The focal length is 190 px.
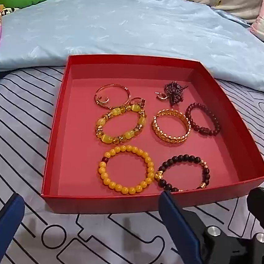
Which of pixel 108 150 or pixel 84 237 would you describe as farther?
pixel 108 150

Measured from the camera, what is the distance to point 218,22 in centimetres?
72.3

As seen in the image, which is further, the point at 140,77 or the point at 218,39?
the point at 218,39

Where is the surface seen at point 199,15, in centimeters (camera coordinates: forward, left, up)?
(72.5, -34.8, 53.7)

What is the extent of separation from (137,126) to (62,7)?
60.2cm

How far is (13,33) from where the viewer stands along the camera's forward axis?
1.212ft

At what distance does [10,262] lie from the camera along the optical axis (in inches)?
4.79

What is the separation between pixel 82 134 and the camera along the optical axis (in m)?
0.236

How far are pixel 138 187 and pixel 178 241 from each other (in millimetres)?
112

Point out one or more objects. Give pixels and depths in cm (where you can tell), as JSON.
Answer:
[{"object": "light blue quilt", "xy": [135, 27], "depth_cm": 44.0}, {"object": "red tray", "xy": [76, 137], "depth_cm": 23.2}, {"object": "thin gold bangle", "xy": [112, 92]}]

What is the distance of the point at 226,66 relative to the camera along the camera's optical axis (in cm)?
37.4

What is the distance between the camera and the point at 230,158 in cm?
24.4

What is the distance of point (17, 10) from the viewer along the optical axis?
58.4cm

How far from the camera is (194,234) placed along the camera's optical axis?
7.1cm

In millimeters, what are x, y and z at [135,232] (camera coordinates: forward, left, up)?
(169, -8, -98)

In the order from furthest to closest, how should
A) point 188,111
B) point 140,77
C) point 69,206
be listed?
point 140,77, point 188,111, point 69,206

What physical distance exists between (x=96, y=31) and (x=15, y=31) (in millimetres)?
217

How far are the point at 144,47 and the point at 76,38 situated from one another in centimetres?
14.5
